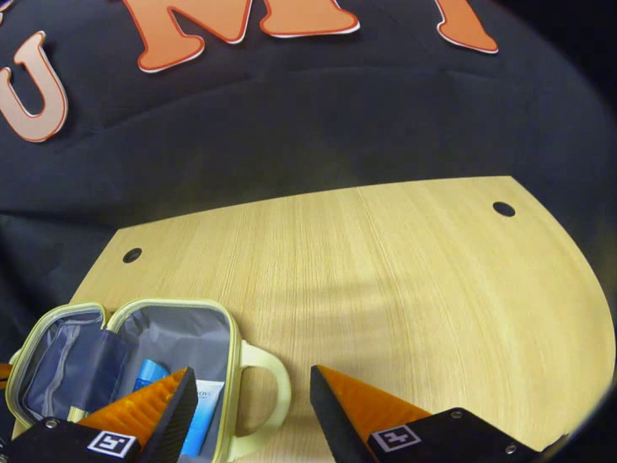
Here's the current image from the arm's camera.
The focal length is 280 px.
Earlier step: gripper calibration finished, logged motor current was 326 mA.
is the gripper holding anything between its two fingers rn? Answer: No, nothing between them
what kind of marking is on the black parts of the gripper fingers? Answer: Each one has a square black and white fiducial-style tag.
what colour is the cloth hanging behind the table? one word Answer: Black
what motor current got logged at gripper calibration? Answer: 326 mA
Need to know the nearer one: point <35, 233> or point <328, 82>. Answer: point <328, 82>
Report the depth value at point <442, 336>. In m, please. Round it. Answer: 0.30
